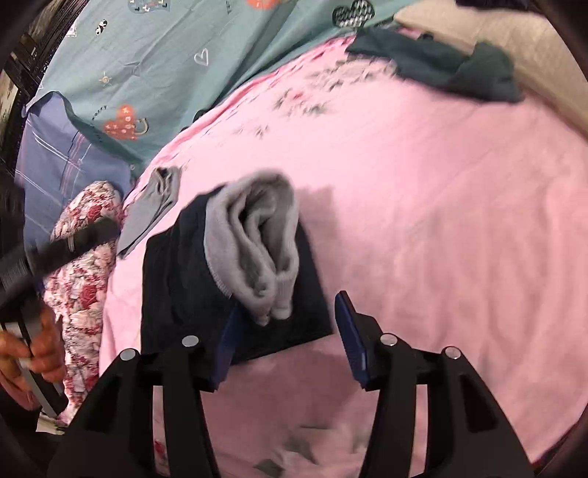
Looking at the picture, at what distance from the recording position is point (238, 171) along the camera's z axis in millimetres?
340

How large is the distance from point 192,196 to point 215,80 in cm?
35.6

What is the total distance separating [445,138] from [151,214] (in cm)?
53.7

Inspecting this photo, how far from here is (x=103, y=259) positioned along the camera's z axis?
0.508 metres

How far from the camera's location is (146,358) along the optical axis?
62mm

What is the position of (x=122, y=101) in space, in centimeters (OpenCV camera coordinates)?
(-50.5, -41.5, 43.6)

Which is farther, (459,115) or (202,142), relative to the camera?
(202,142)

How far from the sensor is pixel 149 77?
41.3 cm

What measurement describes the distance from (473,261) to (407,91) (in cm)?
25.9

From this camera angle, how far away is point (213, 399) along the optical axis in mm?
162

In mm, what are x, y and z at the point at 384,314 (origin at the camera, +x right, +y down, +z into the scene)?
(62, 50, 135)

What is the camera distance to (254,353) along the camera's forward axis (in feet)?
0.494

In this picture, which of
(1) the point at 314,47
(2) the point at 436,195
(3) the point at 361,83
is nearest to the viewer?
(2) the point at 436,195

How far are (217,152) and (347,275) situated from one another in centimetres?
38.3

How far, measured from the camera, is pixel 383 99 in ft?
0.825

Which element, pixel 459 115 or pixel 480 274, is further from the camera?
pixel 459 115

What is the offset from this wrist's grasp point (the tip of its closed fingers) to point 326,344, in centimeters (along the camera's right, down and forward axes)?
(2.4, 3.7, 1.5)

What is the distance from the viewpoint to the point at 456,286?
0.379 feet

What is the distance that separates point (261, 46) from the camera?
16.43 inches

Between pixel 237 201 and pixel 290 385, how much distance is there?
0.433 feet

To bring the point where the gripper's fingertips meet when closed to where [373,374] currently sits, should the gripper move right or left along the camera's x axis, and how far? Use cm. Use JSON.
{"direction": "right", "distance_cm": 2.6}

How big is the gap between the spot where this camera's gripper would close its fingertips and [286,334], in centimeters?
3.1

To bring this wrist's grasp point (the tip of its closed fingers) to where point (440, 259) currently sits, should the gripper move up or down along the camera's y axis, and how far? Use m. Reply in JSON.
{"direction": "up", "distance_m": 0.023}

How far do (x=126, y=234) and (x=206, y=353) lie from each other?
561mm

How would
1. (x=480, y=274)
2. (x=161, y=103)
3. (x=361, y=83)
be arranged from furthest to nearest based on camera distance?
(x=161, y=103)
(x=361, y=83)
(x=480, y=274)

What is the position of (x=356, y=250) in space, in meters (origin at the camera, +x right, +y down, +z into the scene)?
(0.052, 0.008, 0.173)
